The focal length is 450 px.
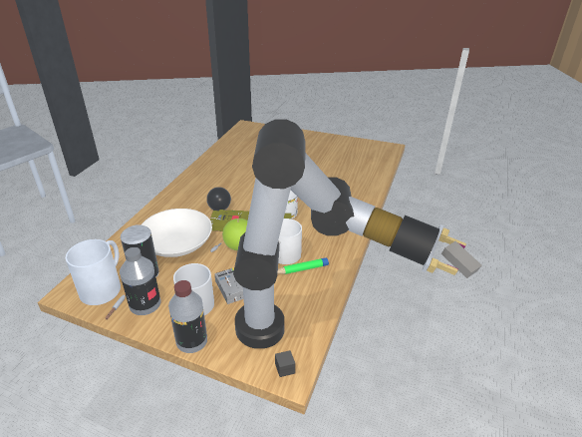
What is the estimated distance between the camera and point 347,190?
0.824 m

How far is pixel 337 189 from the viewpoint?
31.19 inches

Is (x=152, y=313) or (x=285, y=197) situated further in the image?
(x=152, y=313)

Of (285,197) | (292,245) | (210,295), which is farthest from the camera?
(292,245)

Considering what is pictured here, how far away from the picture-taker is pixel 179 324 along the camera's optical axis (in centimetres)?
80.5

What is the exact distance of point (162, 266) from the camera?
3.426 ft

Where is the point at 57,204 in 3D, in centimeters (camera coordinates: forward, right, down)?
(251.8, -136.5, -8.3)

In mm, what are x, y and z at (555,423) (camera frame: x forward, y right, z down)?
(1553, 843, 657)

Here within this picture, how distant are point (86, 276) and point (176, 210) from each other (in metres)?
0.330

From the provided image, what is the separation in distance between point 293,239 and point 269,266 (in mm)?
280

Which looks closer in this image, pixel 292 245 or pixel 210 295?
pixel 210 295

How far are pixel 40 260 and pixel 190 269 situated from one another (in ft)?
5.123

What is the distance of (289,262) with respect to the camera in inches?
41.72

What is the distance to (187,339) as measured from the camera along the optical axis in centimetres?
82.7

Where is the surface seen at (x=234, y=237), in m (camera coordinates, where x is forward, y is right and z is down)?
(1.051, -0.133, 0.046)

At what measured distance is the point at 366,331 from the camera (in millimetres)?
1830

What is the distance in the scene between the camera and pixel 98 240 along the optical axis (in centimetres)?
94.8

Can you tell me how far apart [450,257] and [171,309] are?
487 mm

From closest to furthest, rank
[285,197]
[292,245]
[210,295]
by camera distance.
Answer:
[285,197], [210,295], [292,245]

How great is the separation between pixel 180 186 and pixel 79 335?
88.5 cm

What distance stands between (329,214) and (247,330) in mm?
274

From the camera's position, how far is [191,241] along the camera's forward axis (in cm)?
111.5
